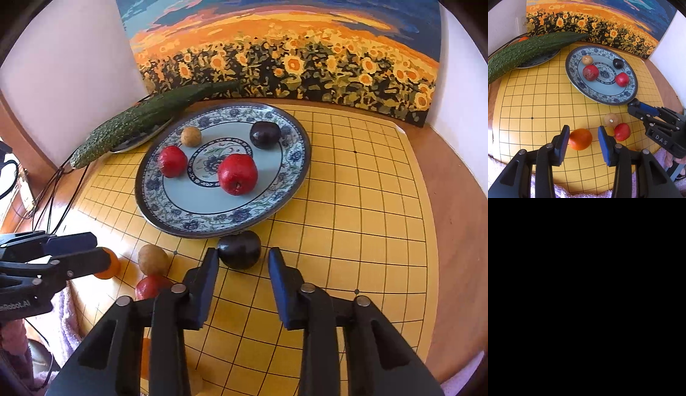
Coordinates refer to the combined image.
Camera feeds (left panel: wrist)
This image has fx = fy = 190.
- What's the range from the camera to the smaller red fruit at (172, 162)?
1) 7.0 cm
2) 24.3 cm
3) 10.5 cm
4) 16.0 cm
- 4
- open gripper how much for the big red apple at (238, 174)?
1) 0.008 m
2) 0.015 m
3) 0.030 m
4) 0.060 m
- 3
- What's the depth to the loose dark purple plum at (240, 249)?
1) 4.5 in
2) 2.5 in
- 1
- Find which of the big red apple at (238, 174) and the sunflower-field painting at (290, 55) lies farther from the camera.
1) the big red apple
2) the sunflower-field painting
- 2
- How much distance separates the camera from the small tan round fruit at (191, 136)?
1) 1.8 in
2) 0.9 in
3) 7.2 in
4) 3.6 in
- 3
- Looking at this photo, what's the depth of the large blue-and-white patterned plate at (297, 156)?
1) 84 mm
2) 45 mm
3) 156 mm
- 3
